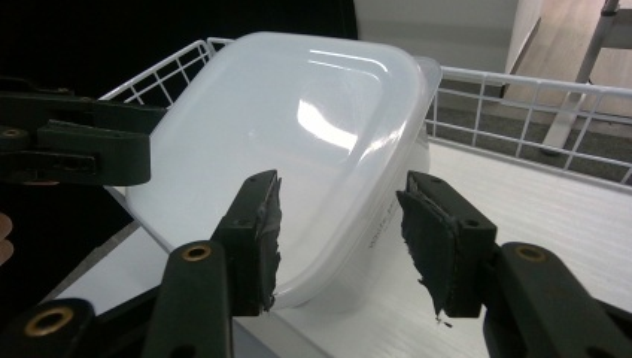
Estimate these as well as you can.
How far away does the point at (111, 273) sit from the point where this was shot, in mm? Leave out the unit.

456

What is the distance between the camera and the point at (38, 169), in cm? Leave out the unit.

16.6

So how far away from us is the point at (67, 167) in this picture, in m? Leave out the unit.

0.168

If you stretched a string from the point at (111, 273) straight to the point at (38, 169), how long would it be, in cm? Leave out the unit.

35.3

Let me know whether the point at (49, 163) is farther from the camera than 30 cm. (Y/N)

N.

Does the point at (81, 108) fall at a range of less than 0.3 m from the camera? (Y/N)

Y.

